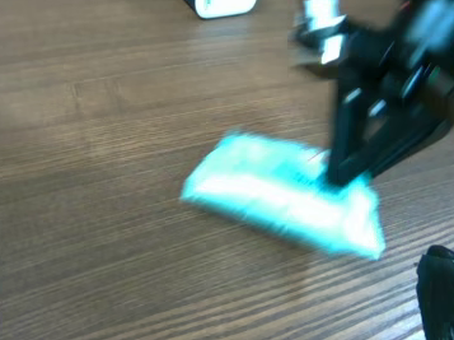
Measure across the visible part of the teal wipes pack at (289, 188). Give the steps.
Real size ≈ 12.5 cm
Edges: (205, 158), (378, 220)
Apparent size = √((378 − 205)² + (220 − 158)²) = 184 px
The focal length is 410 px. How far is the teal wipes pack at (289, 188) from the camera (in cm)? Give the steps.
Depth = focal length × real size / apparent size = 410 × 12.5 / 184 = 27.9 cm
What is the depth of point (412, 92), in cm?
23.0
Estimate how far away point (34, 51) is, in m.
0.408
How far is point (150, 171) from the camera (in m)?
0.316
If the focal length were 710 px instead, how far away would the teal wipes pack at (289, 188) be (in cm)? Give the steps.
Depth = focal length × real size / apparent size = 710 × 12.5 / 184 = 48.2 cm
